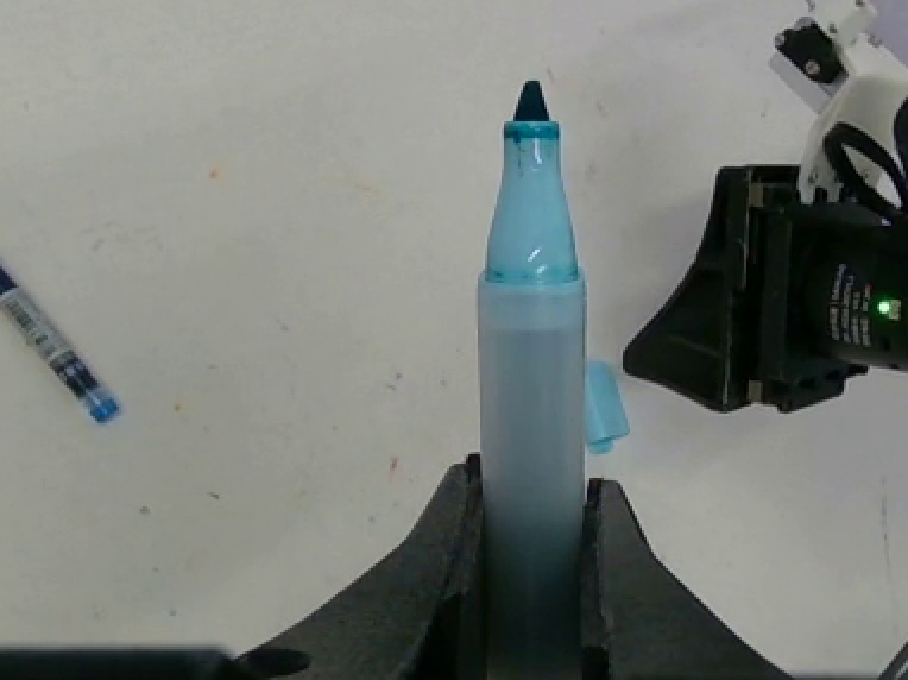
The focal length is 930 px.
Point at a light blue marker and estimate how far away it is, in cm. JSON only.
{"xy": [528, 284], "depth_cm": 11.6}
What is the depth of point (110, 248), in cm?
37.4
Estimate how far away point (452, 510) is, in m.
0.124
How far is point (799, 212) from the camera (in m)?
0.360
